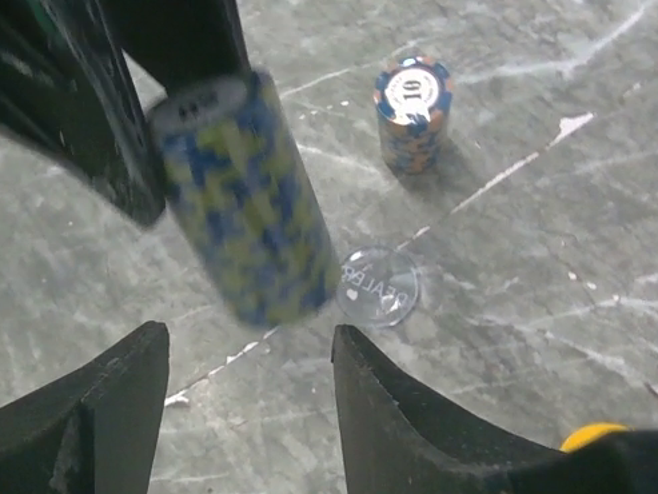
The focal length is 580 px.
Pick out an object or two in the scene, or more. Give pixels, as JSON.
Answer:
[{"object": "clear disc", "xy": [377, 287]}]

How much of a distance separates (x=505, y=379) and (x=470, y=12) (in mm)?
233

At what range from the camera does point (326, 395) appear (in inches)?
13.28

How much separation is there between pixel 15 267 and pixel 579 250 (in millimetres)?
371

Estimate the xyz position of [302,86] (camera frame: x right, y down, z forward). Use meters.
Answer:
(-0.019, -0.109, 0.397)

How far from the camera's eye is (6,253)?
0.403 meters

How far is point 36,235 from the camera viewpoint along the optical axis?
1.318 feet

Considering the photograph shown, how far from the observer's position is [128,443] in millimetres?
106

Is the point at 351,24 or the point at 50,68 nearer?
the point at 50,68

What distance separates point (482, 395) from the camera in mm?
324

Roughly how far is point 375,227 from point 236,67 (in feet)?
0.695

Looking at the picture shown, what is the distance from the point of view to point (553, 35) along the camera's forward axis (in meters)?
0.375

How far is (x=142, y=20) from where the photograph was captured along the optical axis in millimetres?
159

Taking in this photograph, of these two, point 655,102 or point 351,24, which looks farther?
point 351,24

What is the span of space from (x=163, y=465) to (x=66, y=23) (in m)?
0.296

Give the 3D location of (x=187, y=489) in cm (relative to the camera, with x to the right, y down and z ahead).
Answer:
(-8.5, 14.5, 33.5)

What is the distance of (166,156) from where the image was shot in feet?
0.454

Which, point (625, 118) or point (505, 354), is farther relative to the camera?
point (625, 118)
